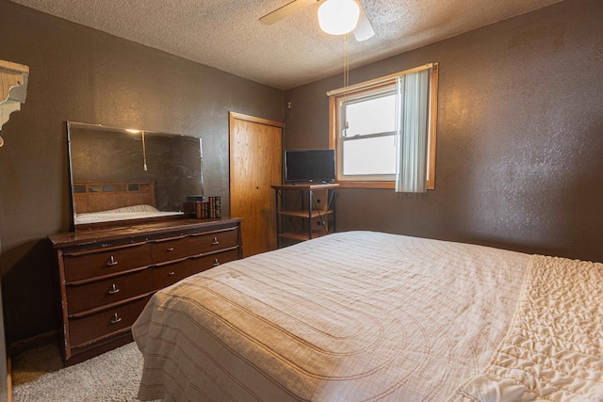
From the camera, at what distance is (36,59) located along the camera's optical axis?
1.94 metres

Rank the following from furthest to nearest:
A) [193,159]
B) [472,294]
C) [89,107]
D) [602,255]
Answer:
[193,159] > [89,107] > [602,255] > [472,294]

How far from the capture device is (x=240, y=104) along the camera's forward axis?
3293 millimetres

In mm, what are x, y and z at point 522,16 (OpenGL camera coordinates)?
(1720, 1437, -2064)

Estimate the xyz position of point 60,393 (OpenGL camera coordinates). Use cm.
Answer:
(-141, -113, -155)

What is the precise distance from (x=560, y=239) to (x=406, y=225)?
3.75ft

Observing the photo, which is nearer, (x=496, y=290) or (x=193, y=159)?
(x=496, y=290)

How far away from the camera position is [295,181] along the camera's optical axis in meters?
3.19

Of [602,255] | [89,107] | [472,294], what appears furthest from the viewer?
[89,107]

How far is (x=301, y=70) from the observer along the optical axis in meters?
3.11

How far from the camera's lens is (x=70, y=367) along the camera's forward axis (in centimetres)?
177

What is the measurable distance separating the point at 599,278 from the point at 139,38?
3499mm

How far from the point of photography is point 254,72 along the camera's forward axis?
10.4ft

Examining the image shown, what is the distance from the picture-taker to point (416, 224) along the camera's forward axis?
106 inches

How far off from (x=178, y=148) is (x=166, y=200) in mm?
553

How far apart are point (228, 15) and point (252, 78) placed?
1328 millimetres

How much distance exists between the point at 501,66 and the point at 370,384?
263 cm

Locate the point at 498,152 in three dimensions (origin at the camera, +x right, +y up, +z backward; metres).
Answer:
(1.64, 0.40, -2.21)

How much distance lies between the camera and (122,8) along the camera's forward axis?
1922 millimetres

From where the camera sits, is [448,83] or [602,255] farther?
[448,83]

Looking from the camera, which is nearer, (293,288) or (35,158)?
(293,288)

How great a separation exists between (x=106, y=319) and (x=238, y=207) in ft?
5.72

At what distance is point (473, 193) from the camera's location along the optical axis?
235 cm
